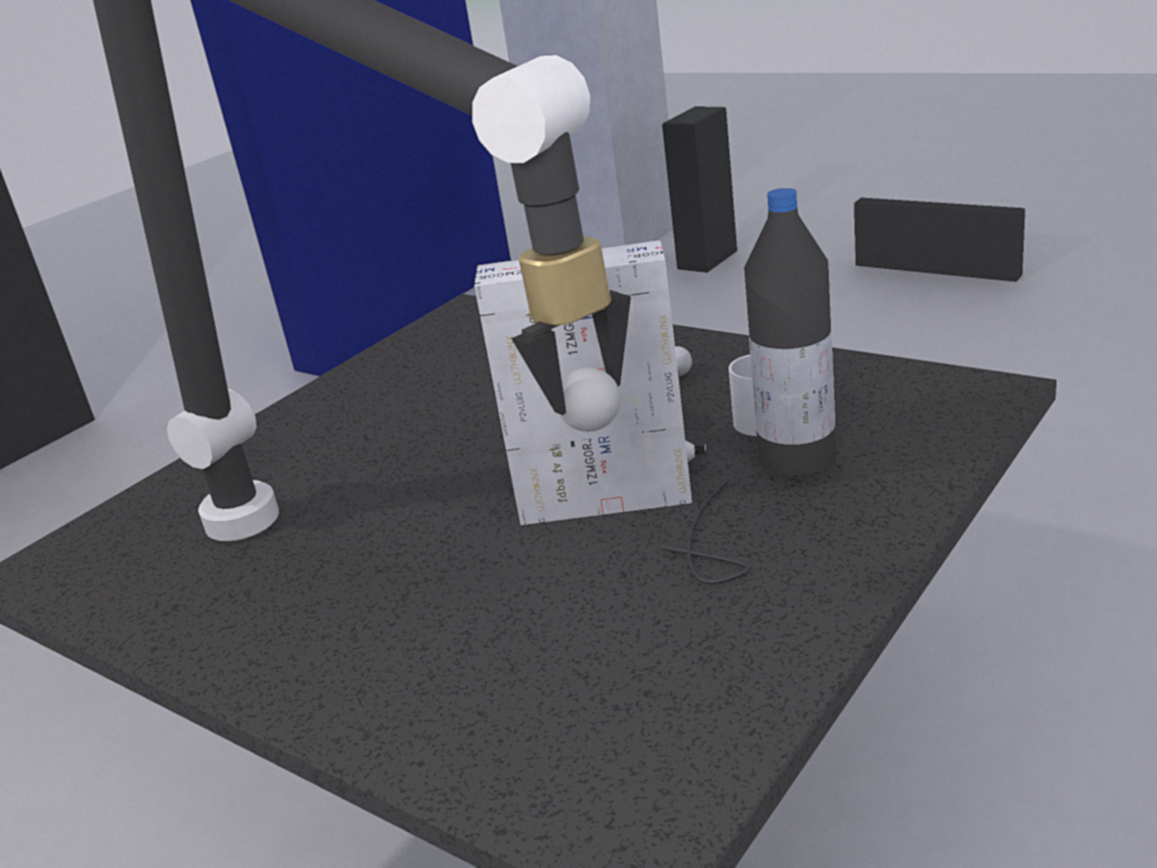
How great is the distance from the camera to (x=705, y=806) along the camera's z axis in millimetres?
894

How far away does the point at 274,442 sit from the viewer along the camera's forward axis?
1.555m

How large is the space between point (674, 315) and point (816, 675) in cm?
241.2

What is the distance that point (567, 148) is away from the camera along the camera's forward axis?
916 millimetres

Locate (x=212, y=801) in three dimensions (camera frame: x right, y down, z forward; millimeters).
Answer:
(-588, 592, 1872)

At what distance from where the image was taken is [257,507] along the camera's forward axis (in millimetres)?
1337

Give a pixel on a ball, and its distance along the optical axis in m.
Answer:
(590, 399), 0.997 m

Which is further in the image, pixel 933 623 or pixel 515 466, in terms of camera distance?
pixel 933 623

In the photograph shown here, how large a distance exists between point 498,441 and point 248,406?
0.314 m

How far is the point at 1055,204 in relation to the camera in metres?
3.714

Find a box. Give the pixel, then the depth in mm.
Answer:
(642, 424), 1230 mm

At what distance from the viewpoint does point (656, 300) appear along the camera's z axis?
1164 millimetres

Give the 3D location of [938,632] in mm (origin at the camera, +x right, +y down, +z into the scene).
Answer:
(615, 338, 1989)

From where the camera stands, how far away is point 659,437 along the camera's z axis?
1.237m

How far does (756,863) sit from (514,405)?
0.807m

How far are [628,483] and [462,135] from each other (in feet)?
8.460

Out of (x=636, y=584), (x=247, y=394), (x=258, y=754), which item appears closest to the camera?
(x=258, y=754)

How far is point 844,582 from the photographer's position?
3.661ft

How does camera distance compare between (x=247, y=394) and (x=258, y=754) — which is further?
(x=247, y=394)
